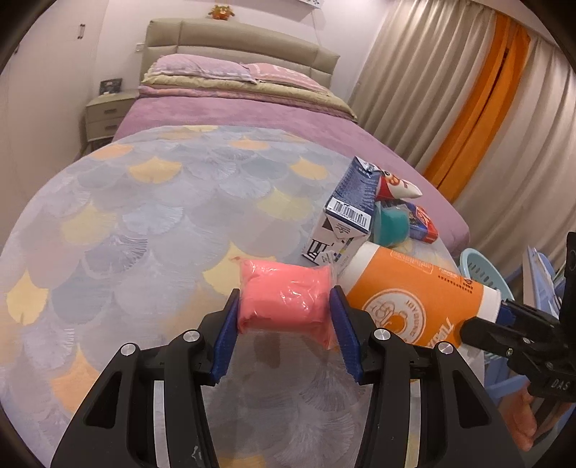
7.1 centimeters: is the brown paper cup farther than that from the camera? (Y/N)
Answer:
I can't tell, because I don't see any brown paper cup.
Check which of point (374, 169) and the pink wrapped packet is farther from the camera. Tell me briefly.
Answer:
Point (374, 169), by depth.
